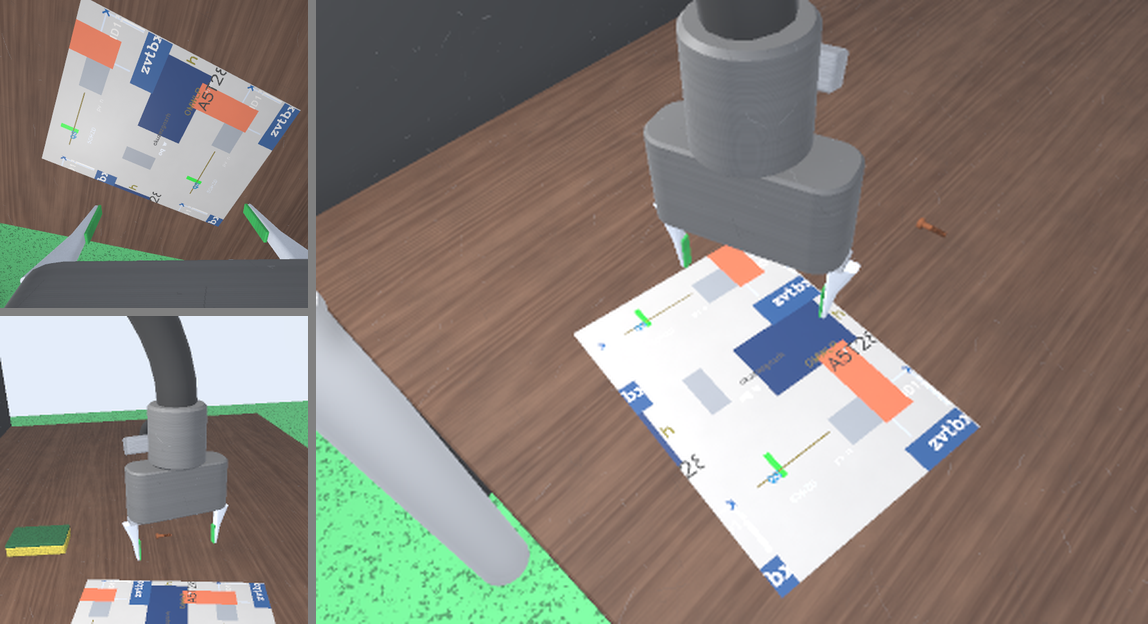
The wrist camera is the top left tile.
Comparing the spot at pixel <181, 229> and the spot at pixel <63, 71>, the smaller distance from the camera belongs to the spot at pixel <63, 71>.
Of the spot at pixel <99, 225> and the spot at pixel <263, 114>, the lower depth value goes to the spot at pixel <263, 114>.
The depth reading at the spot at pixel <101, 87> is 23.1 cm.
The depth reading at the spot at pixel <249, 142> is 25.0 cm.
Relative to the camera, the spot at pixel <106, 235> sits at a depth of 31.4 cm.
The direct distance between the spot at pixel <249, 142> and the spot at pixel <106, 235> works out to 27.4 cm.
